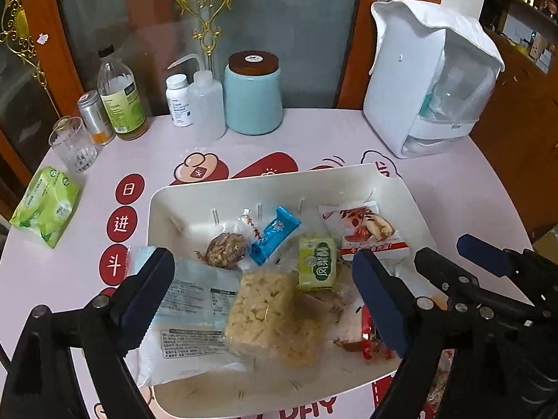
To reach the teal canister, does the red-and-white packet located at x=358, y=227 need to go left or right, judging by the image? left
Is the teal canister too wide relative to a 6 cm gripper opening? yes
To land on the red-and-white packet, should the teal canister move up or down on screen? down
